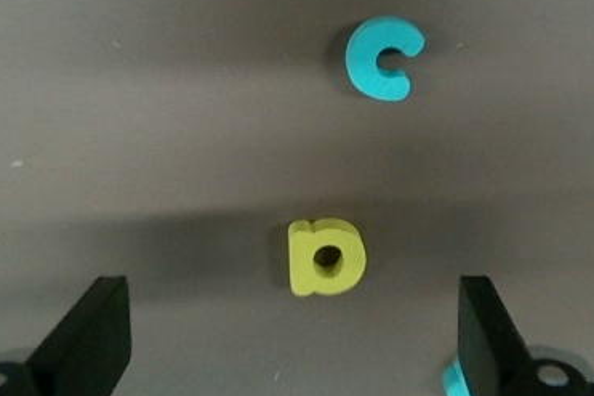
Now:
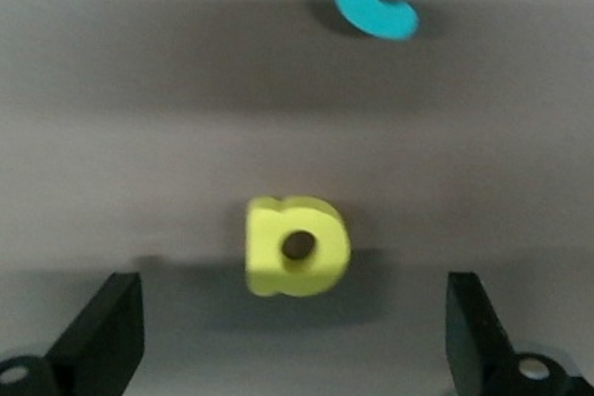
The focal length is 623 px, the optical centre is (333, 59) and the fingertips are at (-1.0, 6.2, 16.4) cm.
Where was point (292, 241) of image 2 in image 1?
[322, 253]
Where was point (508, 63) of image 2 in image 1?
[482, 112]
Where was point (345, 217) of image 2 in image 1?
[362, 232]
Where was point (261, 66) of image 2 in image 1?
[293, 123]
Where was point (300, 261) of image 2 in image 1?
[329, 267]
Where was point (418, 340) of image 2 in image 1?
[425, 311]
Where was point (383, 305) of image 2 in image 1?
[394, 283]
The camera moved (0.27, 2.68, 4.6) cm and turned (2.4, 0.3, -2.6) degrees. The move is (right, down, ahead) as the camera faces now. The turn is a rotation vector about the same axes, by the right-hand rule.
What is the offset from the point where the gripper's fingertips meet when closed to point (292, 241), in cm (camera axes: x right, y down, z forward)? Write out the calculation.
Same point in image 1: (322, 253)
Lens distortion: small
Without the rotation = (322, 253) rotated by (-2.4, -0.3, 2.6) degrees = (309, 281)
Parallax in y = 281 - 241 = 40 px
Pixels from centre = 281 - 59 = 222 px
Depth = (focal length * move down - pixels from centre * move ahead) / parallax = (623 * 2.68 - 222 * 4.6) / 40 = (1669.64 - 1021.2) / 40 = 648.44 / 40 = 16.2 cm
Right of the camera = (x - centre x) * depth / focal length = (292 - 333) * 16.2 / 623 = -1.1 cm
Down from the camera = (y - centre y) * depth / focal length = (241 - 59) * 16.2 / 623 = 4.7 cm
From the fingertips = (right, down, depth) - fingertips = (-1.1, 4.7, 16.2) - (-1.0, 6.2, 16.4) = (-0.1, -1.5, -0.2) cm
Between the fingers? maybe
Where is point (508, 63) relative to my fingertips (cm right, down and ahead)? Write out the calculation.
Same point in image 1: (482, 112)
Lens distortion: small
Without the rotation = (482, 112) rotated by (-2.4, -0.3, 2.6) degrees = (476, 145)
Parallax in y = 145 - 63 = 82 px
Pixels from centre = 145 - 59 = 86 px
Depth = (focal length * move down - pixels from centre * move ahead) / parallax = (623 * 2.68 - 86 * 4.6) / 82 = (1669.64 - 395.6) / 82 = 1274.04 / 82 = 15.5 cm
Right of the camera = (x - centre x) * depth / focal length = (508 - 333) * 15.5 / 623 = 4.4 cm
Down from the camera = (y - centre y) * depth / focal length = (63 - 59) * 15.5 / 623 = 0.1 cm
From the fingertips = (right, down, depth) - fingertips = (4.4, 0.1, 15.5) - (-1.0, 6.2, 16.4) = (5.4, -6.1, -0.9) cm
Between the fingers? no
